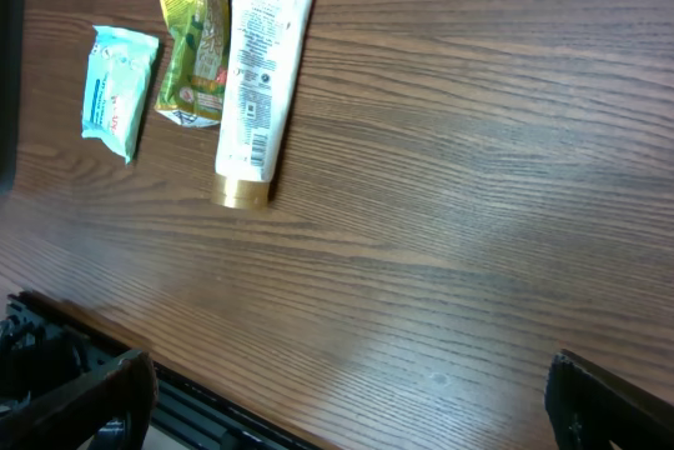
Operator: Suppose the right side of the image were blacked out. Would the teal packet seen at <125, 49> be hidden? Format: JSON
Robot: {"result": "no"}
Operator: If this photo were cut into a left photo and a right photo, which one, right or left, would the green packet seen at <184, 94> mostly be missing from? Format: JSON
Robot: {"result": "right"}
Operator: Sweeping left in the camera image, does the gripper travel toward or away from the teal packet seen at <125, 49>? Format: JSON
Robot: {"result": "toward"}
